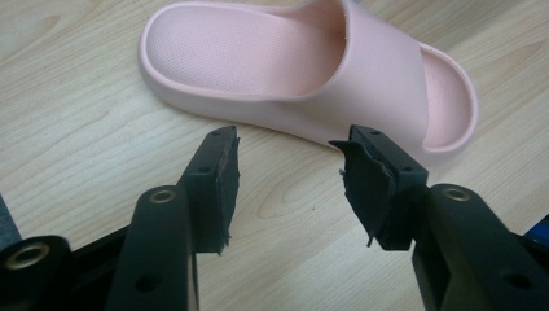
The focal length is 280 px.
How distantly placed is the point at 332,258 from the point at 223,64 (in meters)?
0.17

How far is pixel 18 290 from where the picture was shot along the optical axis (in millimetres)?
51

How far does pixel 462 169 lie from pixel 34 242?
278 millimetres

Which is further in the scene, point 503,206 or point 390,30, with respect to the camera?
point 503,206

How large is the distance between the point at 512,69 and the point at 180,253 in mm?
337

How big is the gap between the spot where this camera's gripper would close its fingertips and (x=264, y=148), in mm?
117

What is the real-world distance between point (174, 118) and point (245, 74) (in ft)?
0.22

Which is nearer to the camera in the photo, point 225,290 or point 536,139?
point 225,290

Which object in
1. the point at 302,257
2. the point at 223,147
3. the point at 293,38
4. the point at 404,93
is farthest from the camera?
the point at 293,38

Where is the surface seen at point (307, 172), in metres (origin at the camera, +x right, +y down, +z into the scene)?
(0.026, 0.014, 0.223)

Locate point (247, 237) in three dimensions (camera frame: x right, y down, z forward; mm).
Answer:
(-20, 61, 208)

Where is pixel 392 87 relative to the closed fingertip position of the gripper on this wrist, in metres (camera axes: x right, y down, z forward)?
(0.071, -0.039, 0.072)

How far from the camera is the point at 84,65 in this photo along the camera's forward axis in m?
0.22

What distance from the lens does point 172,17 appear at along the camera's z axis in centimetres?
21.8

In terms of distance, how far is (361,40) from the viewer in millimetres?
172

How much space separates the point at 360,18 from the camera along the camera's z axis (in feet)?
0.58

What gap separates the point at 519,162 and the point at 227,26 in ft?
0.91

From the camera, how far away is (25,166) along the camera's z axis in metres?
0.20

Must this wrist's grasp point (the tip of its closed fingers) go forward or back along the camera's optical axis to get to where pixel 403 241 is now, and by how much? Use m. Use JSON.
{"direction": "back", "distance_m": 0.024}

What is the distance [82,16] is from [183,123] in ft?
0.41

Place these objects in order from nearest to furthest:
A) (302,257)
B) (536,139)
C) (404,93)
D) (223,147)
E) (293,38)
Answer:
(223,147)
(404,93)
(302,257)
(293,38)
(536,139)

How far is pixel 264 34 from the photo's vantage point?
0.752 ft

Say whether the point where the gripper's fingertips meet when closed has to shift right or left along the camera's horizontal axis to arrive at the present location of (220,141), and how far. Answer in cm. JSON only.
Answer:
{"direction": "left", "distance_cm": 2.4}

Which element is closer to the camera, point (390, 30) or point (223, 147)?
point (223, 147)

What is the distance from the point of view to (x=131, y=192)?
20.6 cm

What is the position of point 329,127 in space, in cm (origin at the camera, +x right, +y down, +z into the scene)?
(3.9, -2.0, 19.9)

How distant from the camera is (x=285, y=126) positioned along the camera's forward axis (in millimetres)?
211
